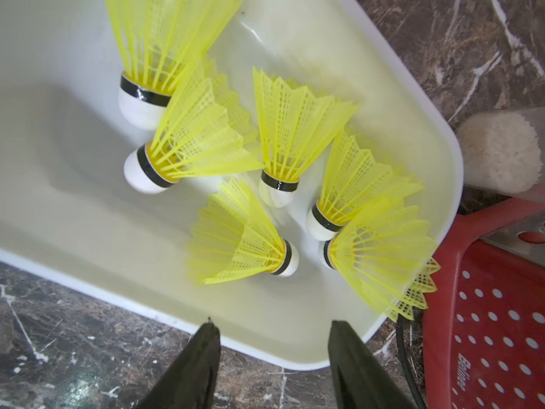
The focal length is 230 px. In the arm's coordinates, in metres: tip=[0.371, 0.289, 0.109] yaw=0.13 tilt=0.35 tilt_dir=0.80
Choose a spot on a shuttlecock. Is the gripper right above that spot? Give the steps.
Shuttlecock: pixel (242, 247)
Going straight down, the gripper lands at: (253, 268)
Error right in the image ≈ -0.006 m
Error up in the image ≈ 0.013 m
Image right, in the arm's axes = (cos(yaw), sin(yaw)) = (cos(0.13), sin(0.13)) = (0.992, 0.130)
Image up, in the arm's axes = (-sin(yaw), cos(yaw)) = (-0.130, 0.992)
Move = error right * image right + error up * image up = -0.006 * (0.992, 0.130) + 0.013 * (-0.130, 0.992) = (-0.008, 0.012) m
Goal = tip + move = (0.371, 0.289) + (-0.008, 0.012) = (0.363, 0.301) m
Length of the move = sqrt((-0.008)^2 + 0.012^2) = 0.014 m
Lined up (within 0.02 m)? 0.014 < 0.02, so yes
